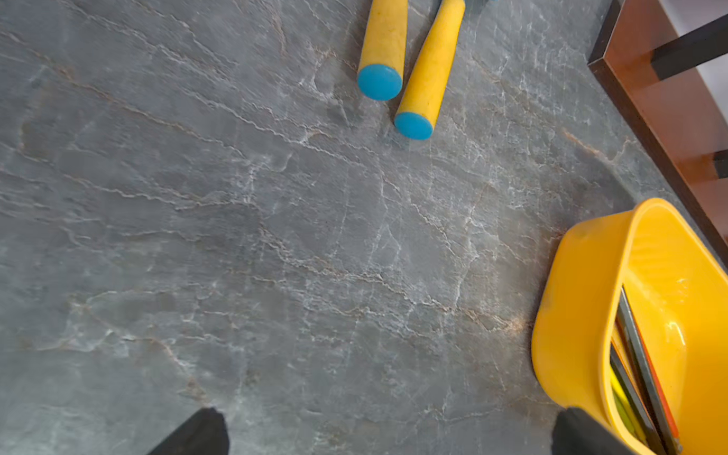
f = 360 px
Using depth, how far is the spot at [74, 135] from the spot at [280, 452]? In inches, please. A rough figure will do. -> approximately 7 inches
Okay, the spot at [22, 229] versus the spot at [280, 452]: which one's closer to the camera? -> the spot at [22, 229]
distance from camera to the spot at [384, 187]? In inches, please. A rough figure will do. -> approximately 9 inches
How far back from the lens is the spot at [74, 135]? In inches, please. A rough figure will do. -> approximately 6 inches
Say whether the spot at [501, 325] is located less than 20 inches from the camera that shot this. True or false? -> true
In terms of depth, which comes first from the camera: the spot at [233, 163] or the spot at [564, 379]? -> the spot at [233, 163]
The spot at [384, 187] from the spot at [22, 229], distance? In inches, please. A rough figure will do. -> approximately 7 inches
